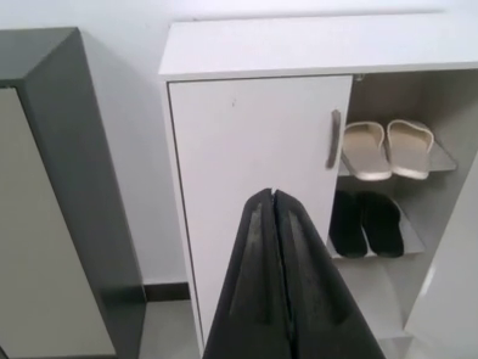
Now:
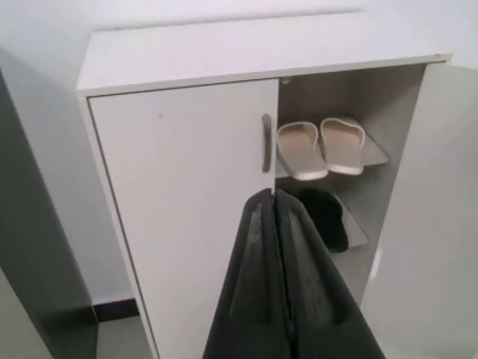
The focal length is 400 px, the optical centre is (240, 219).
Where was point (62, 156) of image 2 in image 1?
[132, 139]
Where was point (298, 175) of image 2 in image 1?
[360, 175]
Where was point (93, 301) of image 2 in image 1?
[144, 280]
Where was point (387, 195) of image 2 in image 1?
[451, 203]
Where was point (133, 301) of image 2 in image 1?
[184, 284]
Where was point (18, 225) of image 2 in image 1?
[88, 200]
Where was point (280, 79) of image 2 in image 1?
[354, 76]
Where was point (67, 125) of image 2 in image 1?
[139, 110]
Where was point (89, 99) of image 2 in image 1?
[169, 83]
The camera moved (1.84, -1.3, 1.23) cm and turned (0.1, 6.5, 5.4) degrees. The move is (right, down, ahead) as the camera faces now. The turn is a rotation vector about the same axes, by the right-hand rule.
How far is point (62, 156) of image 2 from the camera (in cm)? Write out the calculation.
In image 1: (132, 139)
Lens distortion: small
Corrected for the turn = (132, 139) rotated by (-0.1, -6.5, -5.4) degrees = (74, 150)
Disparity in x = 74 - 62 = 12 px
Pixels from centre = 74 - 240 = -166 px
Depth = (focal length * move right - pixels from centre * move ahead) / disparity = (400 * 1.84 - (-166) * 1.23) / 12 = (736 - (-204.18)) / 12 = 940.18 / 12 = 78.3 cm
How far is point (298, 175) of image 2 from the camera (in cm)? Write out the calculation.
In image 1: (360, 175)
Lens distortion: small
Corrected for the turn = (360, 175) rotated by (-0.1, -6.5, -5.4) degrees = (308, 168)
Disparity in x = 308 - 298 = 10 px
Pixels from centre = 308 - 240 = 68 px
Depth = (focal length * move right - pixels from centre * move ahead) / disparity = (400 * 1.84 - 68 * 1.23) / 10 = (736 - 83.64) / 10 = 652.36 / 10 = 65.2 cm
